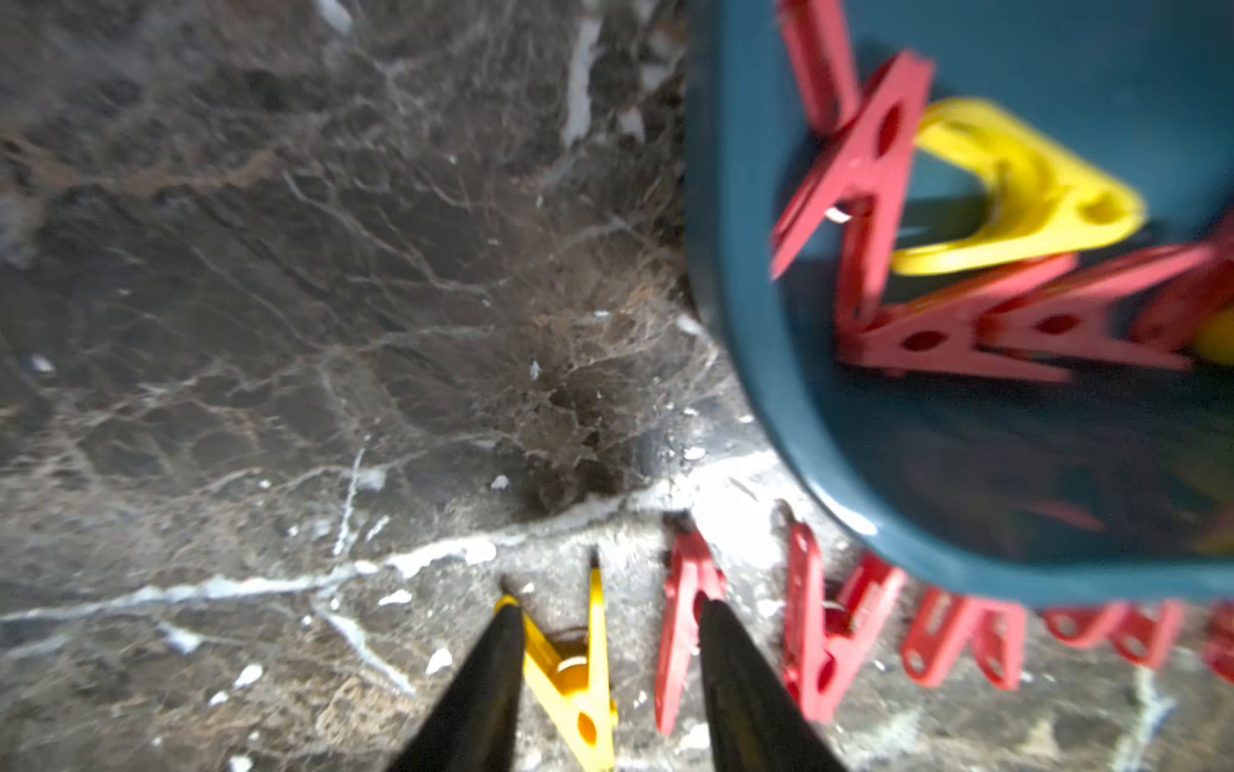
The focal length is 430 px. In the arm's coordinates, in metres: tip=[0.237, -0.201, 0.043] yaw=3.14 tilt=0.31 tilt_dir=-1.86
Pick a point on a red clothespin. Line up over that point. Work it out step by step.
Red clothespin: at (696, 580)
Where the gripper would land: (597, 542)
Gap right in the picture ≈ 0.026 m
Gap up in the picture ≈ -0.005 m
Picture right, in the arm's axes = (cos(yaw), sin(yaw)) = (cos(3.14), sin(3.14)) = (-1.000, 0.002)
Picture up, in the arm's axes = (-sin(yaw), cos(yaw)) = (-0.002, -1.000)
Move = gap right × picture right + gap up × picture up = 0.026 × (-1.000, 0.002) + (-0.005) × (-0.002, -1.000) = (-0.026, 0.005) m
Target = tip + move = (0.237, -0.201) + (-0.026, 0.005) = (0.211, -0.196) m
Length of the move = √((-0.026)² + 0.005²) = 0.026 m
Already lined up (within 0.02 m)? 0.026 ≥ 0.02, so no
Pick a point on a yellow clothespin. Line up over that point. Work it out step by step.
Yellow clothespin: at (1060, 207)
Where the gripper would land: (597, 542)
Gap right in the picture ≈ 0.103 m
Gap up in the picture ≈ 0.083 m
Picture right, in the arm's axes = (cos(yaw), sin(yaw)) = (cos(3.14), sin(3.14)) = (-1.000, 0.002)
Picture up, in the arm's axes = (-sin(yaw), cos(yaw)) = (-0.002, -1.000)
Move = gap right × picture right + gap up × picture up = 0.103 × (-1.000, 0.002) + 0.083 × (-0.002, -1.000) = (-0.103, -0.083) m
Target = tip + move = (0.237, -0.201) + (-0.103, -0.083) = (0.134, -0.284) m
Length of the move = √((-0.103)² + (-0.083)²) = 0.132 m
Already lined up (within 0.02 m)? 0.132 ≥ 0.02, so no
